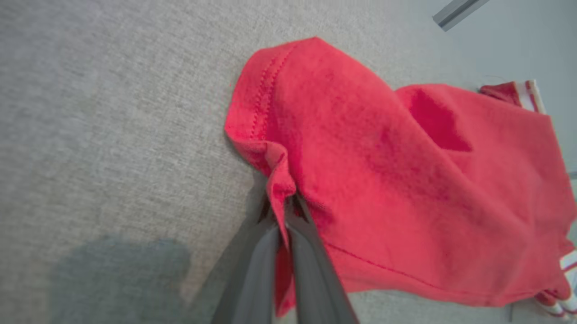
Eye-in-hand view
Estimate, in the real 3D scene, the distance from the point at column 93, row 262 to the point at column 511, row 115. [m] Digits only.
0.241
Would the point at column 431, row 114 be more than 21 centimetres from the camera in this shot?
Nope.
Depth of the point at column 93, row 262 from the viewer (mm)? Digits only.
69
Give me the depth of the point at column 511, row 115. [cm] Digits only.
14.5
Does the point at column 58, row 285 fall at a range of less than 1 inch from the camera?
Nope.
